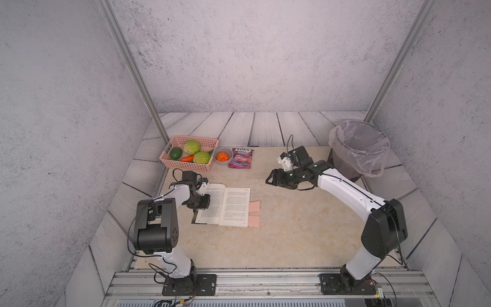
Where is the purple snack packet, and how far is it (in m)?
(241, 158), 1.148 m
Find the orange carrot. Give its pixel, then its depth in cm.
(189, 158), 113.1 cm
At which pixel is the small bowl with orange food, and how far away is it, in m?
(222, 155), 1.102 m
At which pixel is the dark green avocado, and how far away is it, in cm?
(175, 152), 115.8 cm
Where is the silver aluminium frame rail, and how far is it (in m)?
(233, 284), 0.759 m
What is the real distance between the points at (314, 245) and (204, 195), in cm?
53.9
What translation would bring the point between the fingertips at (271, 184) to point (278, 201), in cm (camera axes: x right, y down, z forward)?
5.3, 10.8, 14.6
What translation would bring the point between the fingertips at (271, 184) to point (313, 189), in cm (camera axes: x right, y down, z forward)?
13.7, 0.4, -14.7
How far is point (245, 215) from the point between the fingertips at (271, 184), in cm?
21.2
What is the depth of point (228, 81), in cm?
95.0
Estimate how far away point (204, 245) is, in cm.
85.4
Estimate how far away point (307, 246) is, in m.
0.843
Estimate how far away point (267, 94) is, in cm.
99.8
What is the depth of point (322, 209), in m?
0.955
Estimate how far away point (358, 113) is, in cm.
108.7
